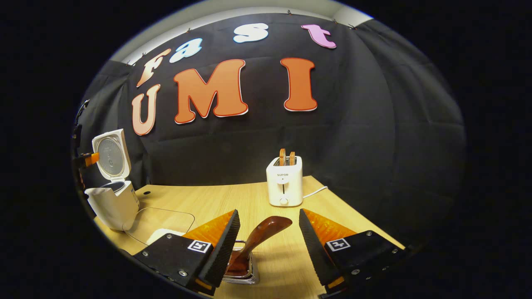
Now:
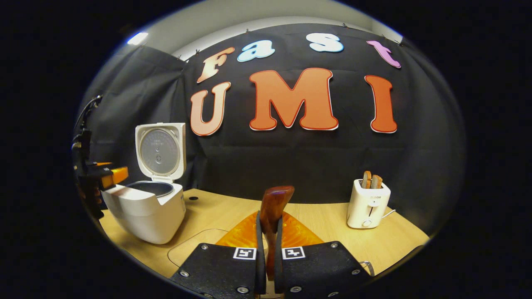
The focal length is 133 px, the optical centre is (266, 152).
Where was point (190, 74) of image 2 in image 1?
[133, 79]
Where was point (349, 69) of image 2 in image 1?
[266, 55]
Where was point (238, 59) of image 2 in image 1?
[170, 60]
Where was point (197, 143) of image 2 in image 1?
[140, 142]
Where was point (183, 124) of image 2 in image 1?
[121, 130]
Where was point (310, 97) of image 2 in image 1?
[222, 88]
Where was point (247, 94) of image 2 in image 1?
[172, 93]
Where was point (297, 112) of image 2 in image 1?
[211, 103]
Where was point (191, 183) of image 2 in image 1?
[145, 180]
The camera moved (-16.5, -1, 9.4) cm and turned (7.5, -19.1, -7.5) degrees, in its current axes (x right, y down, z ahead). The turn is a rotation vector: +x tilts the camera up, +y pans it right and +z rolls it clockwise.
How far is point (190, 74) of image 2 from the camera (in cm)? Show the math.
In image 1: (133, 79)
Lens distortion: too large to triangulate
Estimated depth ~ 77.1 cm
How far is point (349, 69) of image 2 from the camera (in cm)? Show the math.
In image 1: (266, 55)
Lens distortion: too large to triangulate
Estimated depth ~ 43.0 cm
